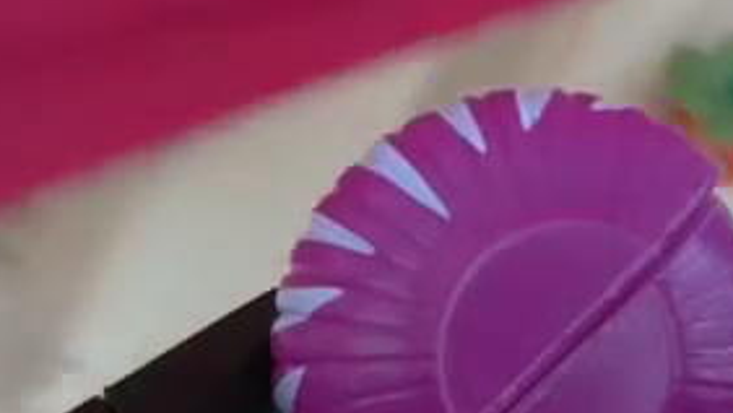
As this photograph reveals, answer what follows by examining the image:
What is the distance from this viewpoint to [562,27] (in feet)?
0.544

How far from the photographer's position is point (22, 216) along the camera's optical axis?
0.486 ft

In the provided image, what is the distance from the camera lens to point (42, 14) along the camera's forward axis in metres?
0.135

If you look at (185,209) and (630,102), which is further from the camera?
(630,102)

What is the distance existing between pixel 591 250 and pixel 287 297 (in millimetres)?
30

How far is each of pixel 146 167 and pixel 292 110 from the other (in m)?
0.027

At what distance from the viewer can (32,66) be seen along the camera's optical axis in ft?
0.451

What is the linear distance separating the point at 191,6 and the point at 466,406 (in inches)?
3.55

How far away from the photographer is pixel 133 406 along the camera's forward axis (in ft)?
0.245

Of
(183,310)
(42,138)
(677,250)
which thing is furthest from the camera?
(183,310)

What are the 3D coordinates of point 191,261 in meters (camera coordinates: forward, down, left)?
(0.160, 0.010, 0.032)

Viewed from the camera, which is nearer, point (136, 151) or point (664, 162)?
point (664, 162)

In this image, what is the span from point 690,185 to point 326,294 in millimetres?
37

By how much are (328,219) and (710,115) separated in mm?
113

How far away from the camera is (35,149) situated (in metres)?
0.142

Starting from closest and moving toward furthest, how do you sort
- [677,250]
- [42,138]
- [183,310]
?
[677,250] → [42,138] → [183,310]

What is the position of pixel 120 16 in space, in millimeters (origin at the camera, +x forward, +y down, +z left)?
(139, -31, 39)

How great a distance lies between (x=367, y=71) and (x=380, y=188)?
7.8cm

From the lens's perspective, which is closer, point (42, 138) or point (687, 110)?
point (42, 138)

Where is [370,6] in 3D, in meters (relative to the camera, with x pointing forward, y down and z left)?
(0.150, -0.036, -0.001)

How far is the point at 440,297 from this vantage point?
0.261 feet

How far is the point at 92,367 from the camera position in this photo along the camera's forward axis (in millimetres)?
161

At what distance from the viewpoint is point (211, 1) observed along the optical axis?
0.142 meters
